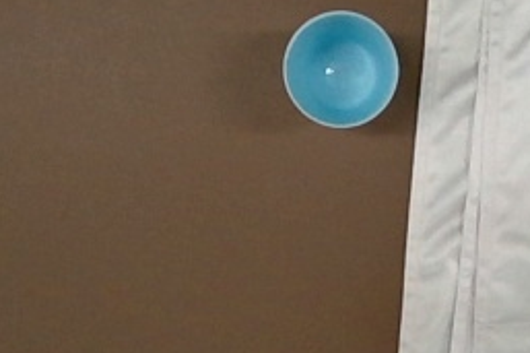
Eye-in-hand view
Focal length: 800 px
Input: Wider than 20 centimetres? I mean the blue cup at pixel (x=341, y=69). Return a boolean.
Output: false
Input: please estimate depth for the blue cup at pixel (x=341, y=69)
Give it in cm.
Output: 60.8 centimetres
